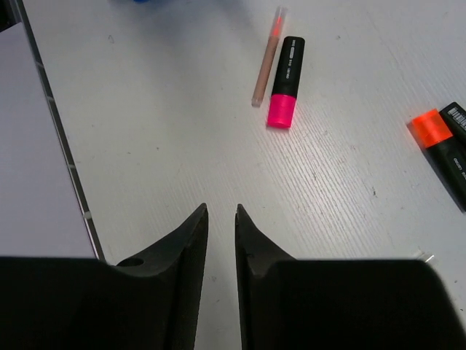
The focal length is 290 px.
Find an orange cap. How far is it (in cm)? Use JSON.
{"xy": [431, 127], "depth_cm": 27.9}
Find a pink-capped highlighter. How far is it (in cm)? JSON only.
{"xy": [280, 112], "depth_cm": 30.0}
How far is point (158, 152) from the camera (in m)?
0.327
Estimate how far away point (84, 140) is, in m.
0.342
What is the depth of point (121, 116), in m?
0.340
